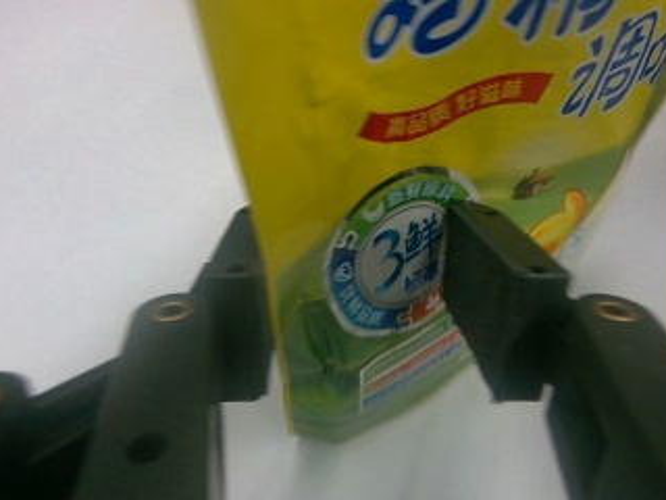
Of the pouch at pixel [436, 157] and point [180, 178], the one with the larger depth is point [180, 178].
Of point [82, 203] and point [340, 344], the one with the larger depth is point [82, 203].
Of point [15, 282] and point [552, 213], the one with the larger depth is point [15, 282].
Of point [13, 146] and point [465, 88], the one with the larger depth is point [13, 146].
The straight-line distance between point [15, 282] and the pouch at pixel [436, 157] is 18.2 cm.
